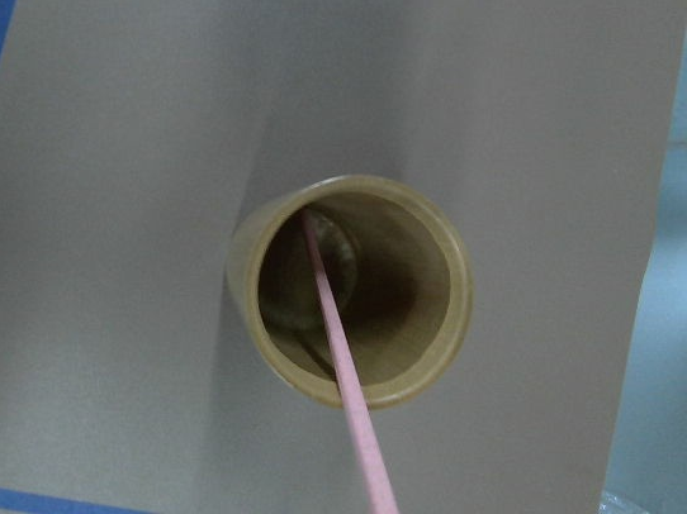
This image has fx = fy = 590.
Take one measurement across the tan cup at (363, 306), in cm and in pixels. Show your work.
True span: about 8.1 cm
Edges: (311, 187), (404, 399)
Span in the image = sqrt((404 - 311)^2 + (399 - 187)^2) = 232 px
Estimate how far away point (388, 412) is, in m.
0.335
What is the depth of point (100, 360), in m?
0.311
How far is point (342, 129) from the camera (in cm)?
33.6
